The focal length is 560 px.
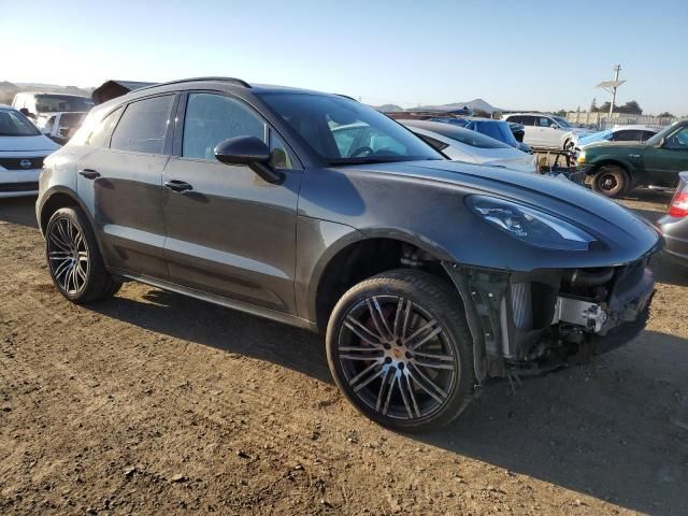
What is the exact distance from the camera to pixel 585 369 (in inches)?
140

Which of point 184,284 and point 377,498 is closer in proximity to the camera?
point 377,498

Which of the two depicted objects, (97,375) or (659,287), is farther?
(659,287)

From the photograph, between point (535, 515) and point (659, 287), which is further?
point (659, 287)

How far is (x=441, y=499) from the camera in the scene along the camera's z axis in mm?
2371

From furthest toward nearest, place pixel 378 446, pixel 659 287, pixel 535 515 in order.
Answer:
pixel 659 287
pixel 378 446
pixel 535 515

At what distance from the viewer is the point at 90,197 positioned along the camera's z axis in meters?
4.18

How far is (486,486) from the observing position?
2.47m

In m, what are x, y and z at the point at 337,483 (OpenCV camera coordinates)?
(-0.03, 0.99, 2.45)

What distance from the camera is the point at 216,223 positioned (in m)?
3.37

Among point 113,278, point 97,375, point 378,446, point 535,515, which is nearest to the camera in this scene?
point 535,515

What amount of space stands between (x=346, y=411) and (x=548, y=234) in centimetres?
142

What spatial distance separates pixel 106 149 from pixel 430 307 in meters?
2.87

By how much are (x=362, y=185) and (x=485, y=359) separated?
107 cm

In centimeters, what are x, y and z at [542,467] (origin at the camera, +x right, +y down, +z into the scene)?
(93, 99, 262)

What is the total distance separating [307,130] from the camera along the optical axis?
3.33m

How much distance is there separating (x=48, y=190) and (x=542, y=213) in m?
3.85

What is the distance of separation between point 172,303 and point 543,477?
10.7 feet

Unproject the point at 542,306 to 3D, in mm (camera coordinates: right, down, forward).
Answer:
(915, 226, 2564)

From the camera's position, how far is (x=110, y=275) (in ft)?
14.5

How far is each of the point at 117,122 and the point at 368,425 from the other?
9.66 ft

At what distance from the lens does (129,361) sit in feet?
11.8

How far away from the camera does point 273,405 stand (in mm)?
3096
